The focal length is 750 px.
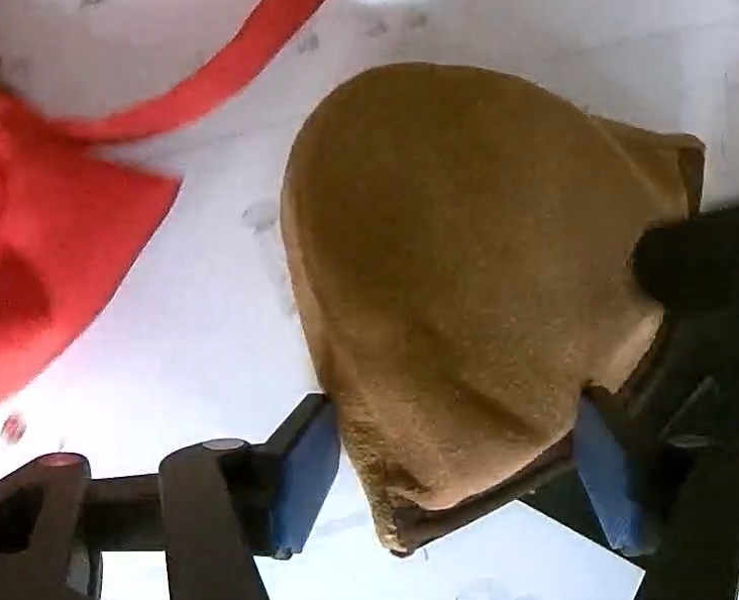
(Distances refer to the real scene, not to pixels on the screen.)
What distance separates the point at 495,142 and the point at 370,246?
0.114 ft

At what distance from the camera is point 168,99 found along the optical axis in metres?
0.158

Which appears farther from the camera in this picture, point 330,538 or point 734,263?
point 330,538

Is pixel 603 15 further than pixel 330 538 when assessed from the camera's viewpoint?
Yes

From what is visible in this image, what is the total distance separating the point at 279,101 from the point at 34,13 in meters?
0.104

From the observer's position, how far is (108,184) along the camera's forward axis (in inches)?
6.30

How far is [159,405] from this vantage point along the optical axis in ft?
0.578

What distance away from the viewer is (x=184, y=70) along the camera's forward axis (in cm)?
21.7

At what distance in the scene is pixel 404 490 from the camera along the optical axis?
0.458 feet

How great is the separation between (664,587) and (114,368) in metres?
0.146

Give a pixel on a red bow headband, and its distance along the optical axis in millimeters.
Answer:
(18, 195), 163 millimeters

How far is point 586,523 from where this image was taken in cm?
16.1

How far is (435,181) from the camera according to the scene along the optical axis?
5.89 inches

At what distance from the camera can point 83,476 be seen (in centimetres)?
9.4

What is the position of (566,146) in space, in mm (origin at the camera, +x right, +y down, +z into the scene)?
(42, -32, 154)

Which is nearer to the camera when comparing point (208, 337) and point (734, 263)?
point (734, 263)

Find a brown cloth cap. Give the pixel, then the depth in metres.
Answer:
(472, 256), 0.146 metres

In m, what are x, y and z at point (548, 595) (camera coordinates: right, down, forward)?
(0.038, 0.066, 0.155)

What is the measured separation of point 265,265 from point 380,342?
0.194 feet
